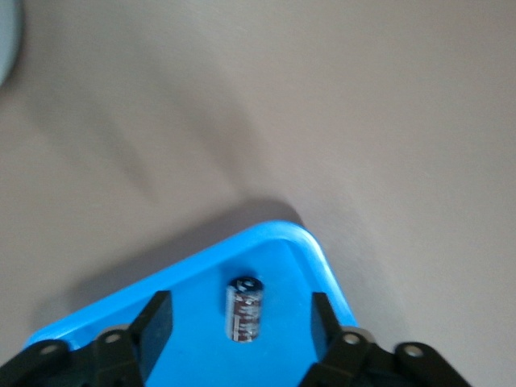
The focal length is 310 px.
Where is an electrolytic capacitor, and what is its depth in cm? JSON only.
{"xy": [244, 292], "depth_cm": 24.8}
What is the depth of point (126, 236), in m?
0.261
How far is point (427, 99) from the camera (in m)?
0.243
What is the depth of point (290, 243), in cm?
26.4
